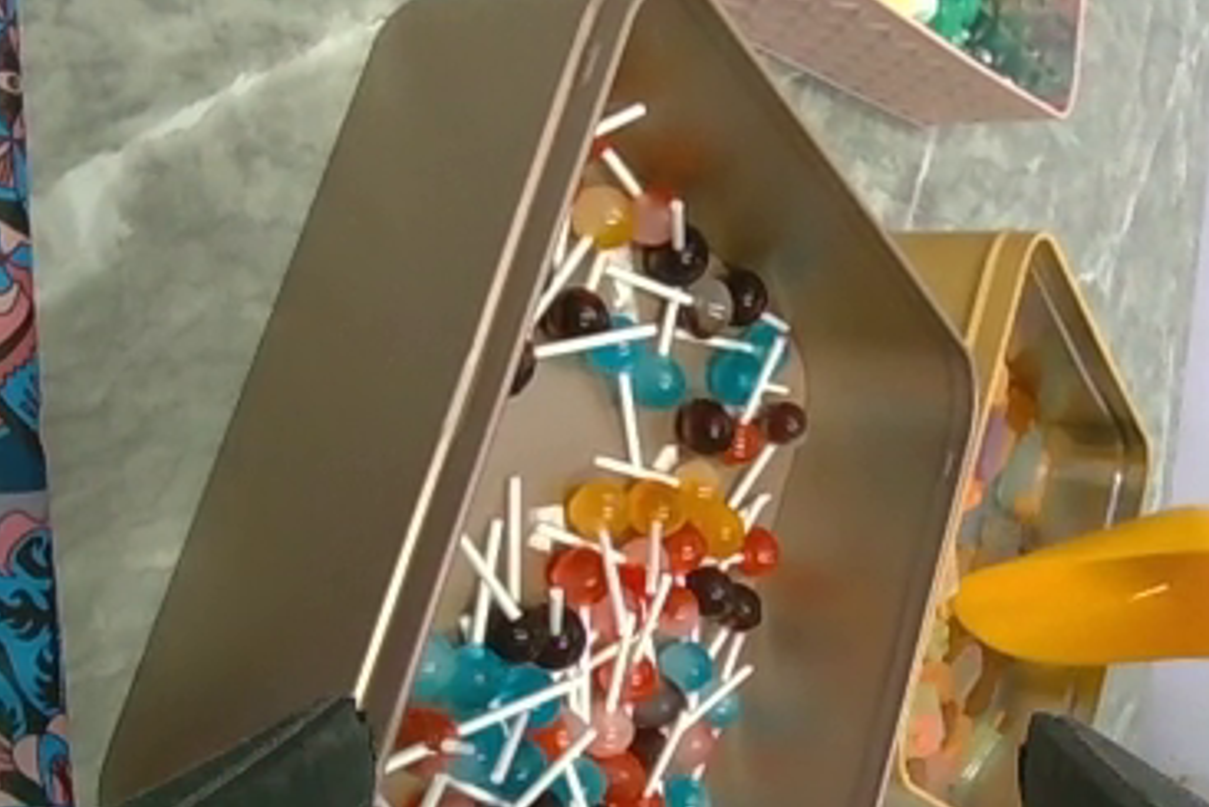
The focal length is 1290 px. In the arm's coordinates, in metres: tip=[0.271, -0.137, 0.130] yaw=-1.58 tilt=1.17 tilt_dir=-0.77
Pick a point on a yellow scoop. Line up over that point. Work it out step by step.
Yellow scoop: at (1171, 584)
Where the gripper would land: (90, 626)
Error right in the picture ≈ 0.345 m
Error up in the picture ≈ -0.028 m (measured in the arm's xy plane; from this camera angle, the point appears above the landing spot)
Picture right, in the arm's axes = (cos(yaw), sin(yaw)) = (cos(-1.58), sin(-1.58)) = (-0.009, -1.000)
Picture up, in the arm's axes = (-sin(yaw), cos(yaw)) = (1.000, -0.009)
Move = error right · picture right + error up · picture up = 0.345 · (-0.009, -1.000) + (-0.028) · (1.000, -0.009) = (-0.031, -0.345) m
Target = tip + move = (0.271, -0.137) + (-0.031, -0.345) = (0.240, -0.482) m
Length of the move = √((-0.031)² + (-0.345)²) = 0.346 m
Lined up already (within 0.02 m)? 0.346 ≥ 0.02, so no
